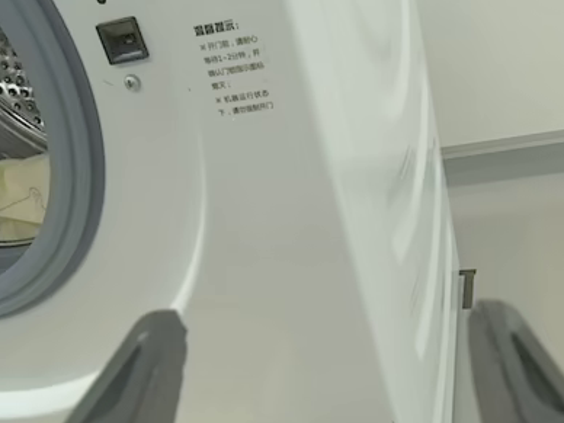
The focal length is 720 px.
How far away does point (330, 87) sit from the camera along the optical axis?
1.194 feet

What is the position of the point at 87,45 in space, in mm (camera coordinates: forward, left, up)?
(380, 98, 84)

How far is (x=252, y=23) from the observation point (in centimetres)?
33.2

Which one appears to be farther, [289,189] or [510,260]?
[510,260]

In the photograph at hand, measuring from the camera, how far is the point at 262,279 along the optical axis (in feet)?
1.349

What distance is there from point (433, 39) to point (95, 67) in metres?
0.636

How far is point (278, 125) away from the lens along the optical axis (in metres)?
0.355

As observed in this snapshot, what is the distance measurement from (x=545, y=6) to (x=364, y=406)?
64.5 centimetres

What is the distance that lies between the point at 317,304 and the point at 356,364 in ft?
0.161

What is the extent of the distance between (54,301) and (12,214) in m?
0.119

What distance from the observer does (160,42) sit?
0.368 m

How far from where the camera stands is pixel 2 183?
58.9 cm

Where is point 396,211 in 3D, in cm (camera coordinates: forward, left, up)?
(49.8, -8.1, -0.1)

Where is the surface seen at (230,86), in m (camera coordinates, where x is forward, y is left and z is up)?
(0.350, 0.023, 0.059)

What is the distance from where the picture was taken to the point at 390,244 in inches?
18.48

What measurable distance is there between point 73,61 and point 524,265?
25.62 inches

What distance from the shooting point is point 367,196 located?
0.415 meters

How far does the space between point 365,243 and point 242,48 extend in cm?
13.4

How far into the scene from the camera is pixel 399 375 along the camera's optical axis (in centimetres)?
46.3
